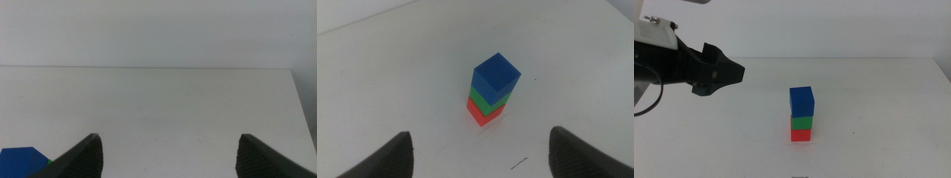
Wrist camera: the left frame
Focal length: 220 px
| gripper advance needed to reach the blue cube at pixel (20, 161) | 17.9 cm |
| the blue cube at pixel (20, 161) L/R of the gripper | left |
